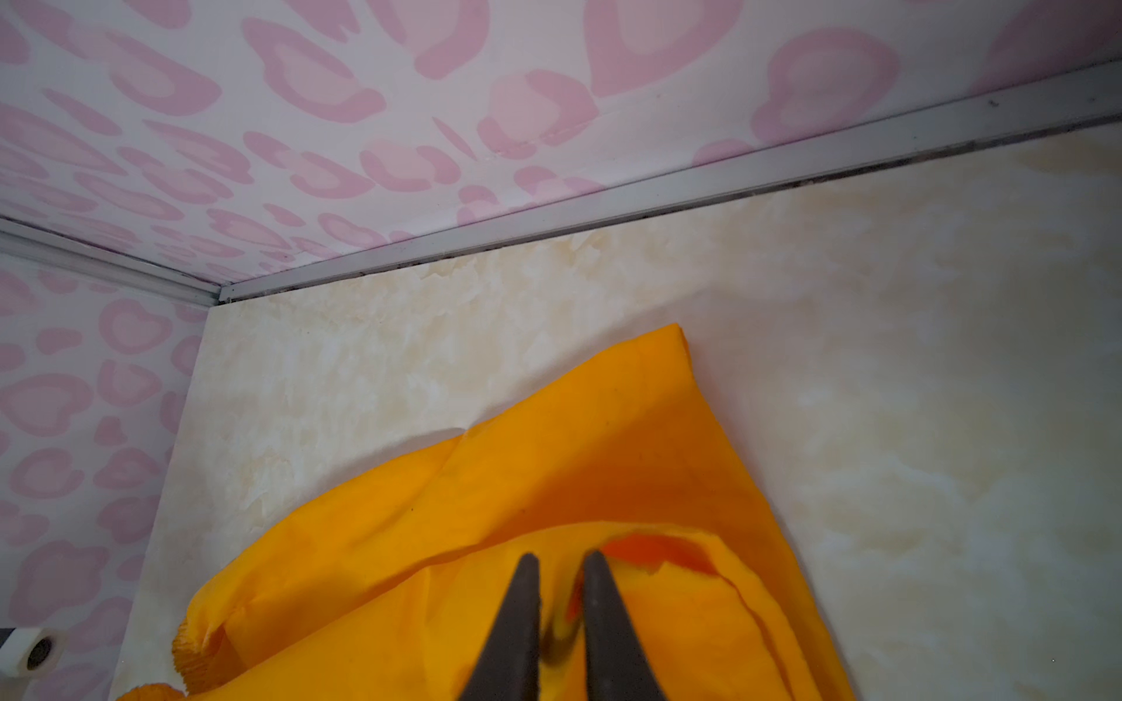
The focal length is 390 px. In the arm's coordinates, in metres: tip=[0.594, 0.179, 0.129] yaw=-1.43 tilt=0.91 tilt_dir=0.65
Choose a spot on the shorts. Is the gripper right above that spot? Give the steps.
Shorts: at (547, 474)
Going straight down, the gripper lands at: (553, 575)
Offset right in the picture ≈ -0.069 m
Offset up in the picture ≈ 0.023 m
Picture right, in the arm's axes = (cos(yaw), sin(yaw)) = (cos(-1.43), sin(-1.43)) = (0.140, -0.990)
Picture up, in the arm's axes = (-sin(yaw), cos(yaw)) = (0.990, 0.140)
Move = offset right × picture right + offset up × picture up = -0.069 × (0.140, -0.990) + 0.023 × (0.990, 0.140) = (0.013, 0.072) m
Goal = tip + move = (0.594, 0.179) + (0.013, 0.072) = (0.607, 0.251) m
Distance to move = √(0.013² + 0.072²) = 0.073 m
Lined up (within 0.02 m)? 0.073 ≥ 0.02, so no
